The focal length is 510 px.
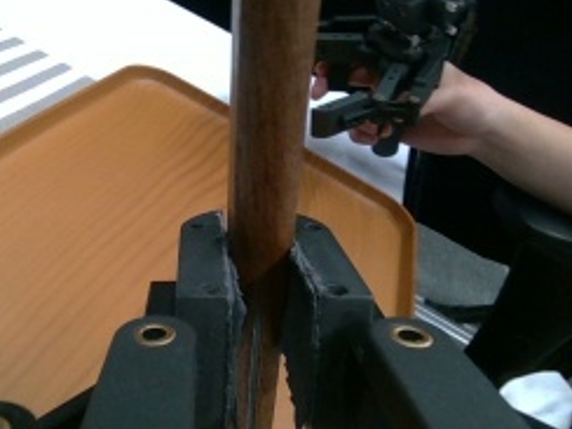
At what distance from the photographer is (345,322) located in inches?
3.09

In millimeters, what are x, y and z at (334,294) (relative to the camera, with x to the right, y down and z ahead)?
(7, 13, 82)

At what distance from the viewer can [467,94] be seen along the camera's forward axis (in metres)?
0.416

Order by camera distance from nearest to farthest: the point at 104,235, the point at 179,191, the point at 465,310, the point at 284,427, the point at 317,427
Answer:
the point at 317,427 → the point at 284,427 → the point at 104,235 → the point at 179,191 → the point at 465,310

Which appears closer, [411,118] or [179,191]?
[179,191]

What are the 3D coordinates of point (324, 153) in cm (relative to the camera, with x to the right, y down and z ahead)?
(3.3, -5.5, 47.3)

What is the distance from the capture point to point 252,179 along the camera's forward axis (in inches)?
3.38

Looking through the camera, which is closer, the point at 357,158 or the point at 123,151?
the point at 123,151

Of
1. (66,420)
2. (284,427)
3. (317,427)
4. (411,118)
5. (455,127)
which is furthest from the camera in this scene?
(455,127)

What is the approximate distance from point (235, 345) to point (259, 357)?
0.070 ft

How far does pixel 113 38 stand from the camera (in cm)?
45.7

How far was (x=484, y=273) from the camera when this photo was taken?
6.005ft

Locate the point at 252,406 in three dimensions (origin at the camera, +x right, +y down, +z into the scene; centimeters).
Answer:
(-0.7, 4.1, 10.7)

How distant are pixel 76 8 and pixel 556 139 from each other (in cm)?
43.8

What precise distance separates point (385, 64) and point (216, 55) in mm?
218

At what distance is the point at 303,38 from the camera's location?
0.253ft

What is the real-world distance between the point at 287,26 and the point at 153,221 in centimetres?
23.5

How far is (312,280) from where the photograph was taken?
8.3cm

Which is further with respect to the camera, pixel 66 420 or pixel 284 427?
pixel 284 427

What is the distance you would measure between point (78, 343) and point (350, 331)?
172 millimetres

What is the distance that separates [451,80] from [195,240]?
355 millimetres

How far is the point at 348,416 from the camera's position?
8.2cm

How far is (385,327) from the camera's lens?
0.075 m
